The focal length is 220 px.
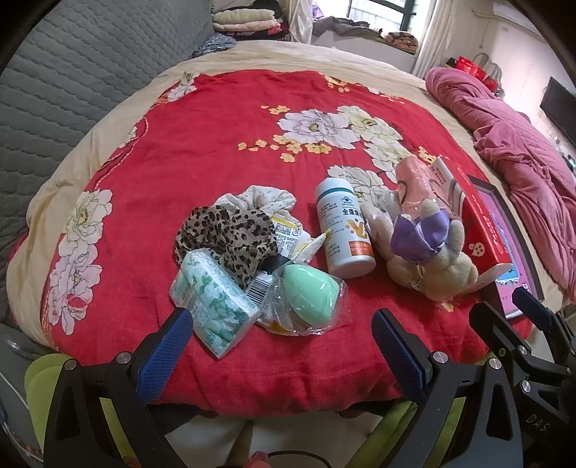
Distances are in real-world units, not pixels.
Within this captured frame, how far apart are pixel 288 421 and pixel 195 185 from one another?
639 millimetres

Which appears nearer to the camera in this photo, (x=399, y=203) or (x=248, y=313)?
(x=248, y=313)

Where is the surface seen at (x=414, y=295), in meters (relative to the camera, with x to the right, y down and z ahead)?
(0.138, 0.052, 0.204)

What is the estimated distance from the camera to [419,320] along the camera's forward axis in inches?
7.52

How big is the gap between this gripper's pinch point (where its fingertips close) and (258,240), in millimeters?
68

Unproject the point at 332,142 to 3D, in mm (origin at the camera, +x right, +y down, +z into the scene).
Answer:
(85, -185, 358)

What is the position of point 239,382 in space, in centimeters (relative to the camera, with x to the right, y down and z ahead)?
(-3.8, 11.4, 16.0)

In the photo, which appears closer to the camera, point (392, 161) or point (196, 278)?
point (196, 278)

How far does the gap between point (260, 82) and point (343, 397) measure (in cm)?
67.2

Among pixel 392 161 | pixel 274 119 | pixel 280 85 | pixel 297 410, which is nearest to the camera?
pixel 297 410

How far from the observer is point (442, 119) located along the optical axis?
61.1 cm

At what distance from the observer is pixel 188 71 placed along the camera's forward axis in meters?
0.56

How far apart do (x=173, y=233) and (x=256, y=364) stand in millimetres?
161

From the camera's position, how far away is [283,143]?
1.116 feet

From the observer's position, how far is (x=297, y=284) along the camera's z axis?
163mm

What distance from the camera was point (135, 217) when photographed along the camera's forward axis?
23.1 centimetres

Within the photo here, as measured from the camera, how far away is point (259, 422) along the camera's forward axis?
1.586 ft

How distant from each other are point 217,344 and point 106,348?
0.12m

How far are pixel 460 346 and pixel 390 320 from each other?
0.653ft

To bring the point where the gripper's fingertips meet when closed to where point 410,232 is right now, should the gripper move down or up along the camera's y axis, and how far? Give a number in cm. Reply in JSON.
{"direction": "up", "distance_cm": 4.6}

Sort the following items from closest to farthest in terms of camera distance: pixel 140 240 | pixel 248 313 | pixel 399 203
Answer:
1. pixel 248 313
2. pixel 140 240
3. pixel 399 203

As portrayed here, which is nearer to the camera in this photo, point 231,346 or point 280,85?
point 231,346

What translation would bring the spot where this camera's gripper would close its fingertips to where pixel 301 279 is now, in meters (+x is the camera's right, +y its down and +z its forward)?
(0.013, -0.010, 0.034)

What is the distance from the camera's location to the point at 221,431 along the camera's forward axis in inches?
17.11

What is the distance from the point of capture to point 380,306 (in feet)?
0.65

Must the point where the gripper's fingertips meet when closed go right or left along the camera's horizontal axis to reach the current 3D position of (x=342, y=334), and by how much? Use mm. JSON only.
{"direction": "right", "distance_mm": 52}

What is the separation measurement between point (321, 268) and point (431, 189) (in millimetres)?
157
